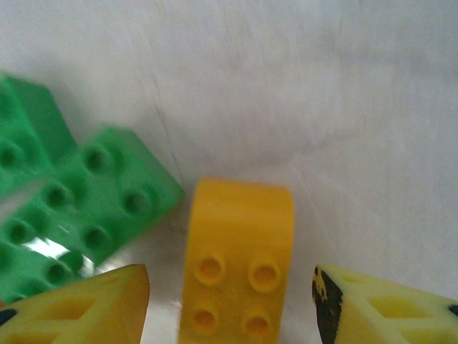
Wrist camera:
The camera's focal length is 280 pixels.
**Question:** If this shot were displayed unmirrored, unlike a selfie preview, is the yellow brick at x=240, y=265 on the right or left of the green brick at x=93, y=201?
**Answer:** Right.

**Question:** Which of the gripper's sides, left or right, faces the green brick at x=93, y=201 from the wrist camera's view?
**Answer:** Left.

